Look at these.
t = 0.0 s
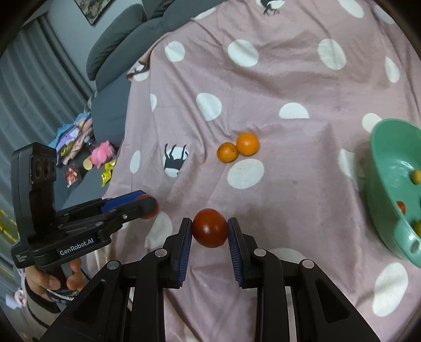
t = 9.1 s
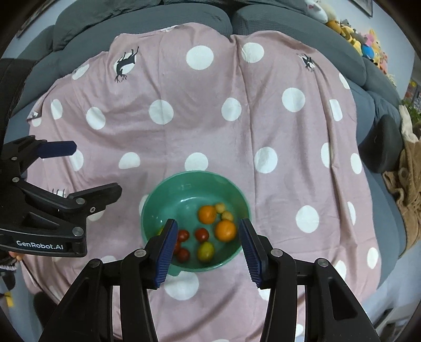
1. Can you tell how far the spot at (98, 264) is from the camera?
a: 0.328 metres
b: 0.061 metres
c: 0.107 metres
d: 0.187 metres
b
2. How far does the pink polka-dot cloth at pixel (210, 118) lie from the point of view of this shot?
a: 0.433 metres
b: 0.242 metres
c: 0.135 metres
a
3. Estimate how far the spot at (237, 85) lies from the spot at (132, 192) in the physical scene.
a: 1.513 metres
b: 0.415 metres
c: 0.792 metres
b
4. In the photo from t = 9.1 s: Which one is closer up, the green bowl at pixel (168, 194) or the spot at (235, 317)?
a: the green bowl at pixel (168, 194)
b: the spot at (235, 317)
b
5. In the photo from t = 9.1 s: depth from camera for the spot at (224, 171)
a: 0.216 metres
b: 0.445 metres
b
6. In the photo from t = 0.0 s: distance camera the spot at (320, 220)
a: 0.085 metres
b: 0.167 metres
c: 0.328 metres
b
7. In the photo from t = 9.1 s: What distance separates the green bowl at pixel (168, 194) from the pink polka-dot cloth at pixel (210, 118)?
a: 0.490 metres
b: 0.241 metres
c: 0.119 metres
b
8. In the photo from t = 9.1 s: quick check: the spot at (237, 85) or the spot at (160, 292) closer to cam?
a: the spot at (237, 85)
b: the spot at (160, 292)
b
